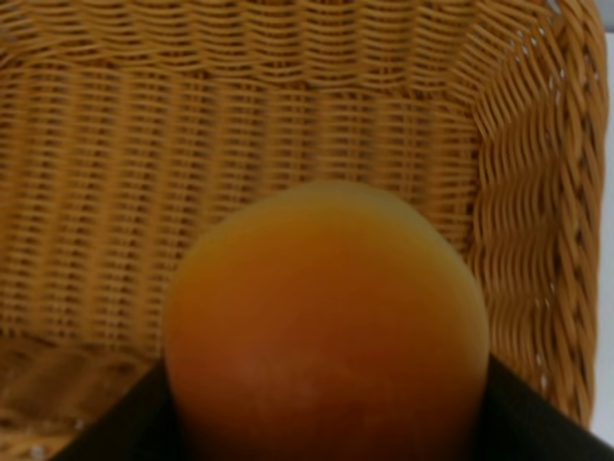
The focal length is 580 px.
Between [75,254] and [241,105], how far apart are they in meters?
0.11

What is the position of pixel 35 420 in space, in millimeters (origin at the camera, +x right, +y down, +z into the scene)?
(-100, 68, 214)

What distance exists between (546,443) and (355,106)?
22.9cm

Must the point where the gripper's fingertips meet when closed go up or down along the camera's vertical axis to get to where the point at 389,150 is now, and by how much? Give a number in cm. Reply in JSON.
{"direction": "up", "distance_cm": 7.2}

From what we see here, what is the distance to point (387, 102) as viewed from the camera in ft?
0.95

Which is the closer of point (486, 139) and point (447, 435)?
point (447, 435)

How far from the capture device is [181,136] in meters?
0.29

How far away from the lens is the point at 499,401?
9.5cm

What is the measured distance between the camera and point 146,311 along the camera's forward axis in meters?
0.29

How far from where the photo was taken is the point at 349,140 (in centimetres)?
28.9

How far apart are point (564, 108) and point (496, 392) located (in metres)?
0.18

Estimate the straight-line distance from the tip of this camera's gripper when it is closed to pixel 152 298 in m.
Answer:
0.18

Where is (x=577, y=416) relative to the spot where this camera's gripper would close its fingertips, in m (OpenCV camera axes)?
(0.094, 0.035, 0.092)

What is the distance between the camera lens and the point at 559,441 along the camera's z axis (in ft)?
0.27

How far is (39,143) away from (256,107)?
0.367ft

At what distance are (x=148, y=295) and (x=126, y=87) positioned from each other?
0.11 metres

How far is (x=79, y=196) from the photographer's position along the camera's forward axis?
29.3cm

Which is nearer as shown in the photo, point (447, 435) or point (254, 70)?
point (447, 435)

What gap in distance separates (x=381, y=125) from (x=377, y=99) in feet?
0.04

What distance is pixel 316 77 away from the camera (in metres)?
0.29

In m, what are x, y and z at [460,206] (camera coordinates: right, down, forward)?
(0.076, -0.013, 0.285)

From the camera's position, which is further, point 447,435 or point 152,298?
point 152,298

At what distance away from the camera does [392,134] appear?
289 mm

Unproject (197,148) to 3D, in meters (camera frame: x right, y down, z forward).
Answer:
(-0.055, -0.043, 0.292)

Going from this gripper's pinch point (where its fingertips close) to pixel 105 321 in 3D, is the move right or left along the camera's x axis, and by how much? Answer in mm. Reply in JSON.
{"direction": "left", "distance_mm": 104}
